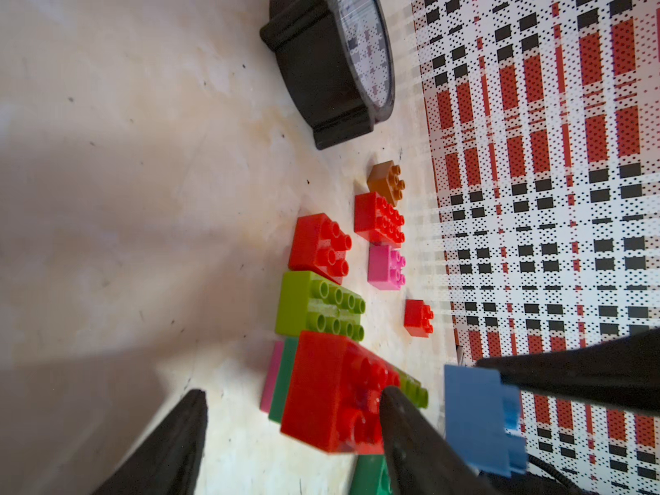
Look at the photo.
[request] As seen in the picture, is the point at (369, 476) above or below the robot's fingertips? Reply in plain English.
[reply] In the picture, the point at (369, 476) is below the robot's fingertips.
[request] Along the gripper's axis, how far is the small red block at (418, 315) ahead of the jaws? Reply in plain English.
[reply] Along where the gripper points, the separation between its tips and the small red block at (418, 315) is 18.5cm.
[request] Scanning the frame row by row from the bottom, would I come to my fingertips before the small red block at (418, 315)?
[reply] Yes.
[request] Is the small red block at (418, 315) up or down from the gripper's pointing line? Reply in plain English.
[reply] In the end effector's frame, the vertical direction toward the small red block at (418, 315) is down.
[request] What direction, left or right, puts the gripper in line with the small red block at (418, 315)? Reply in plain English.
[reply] To grasp the small red block at (418, 315), the jaws have to slide right.
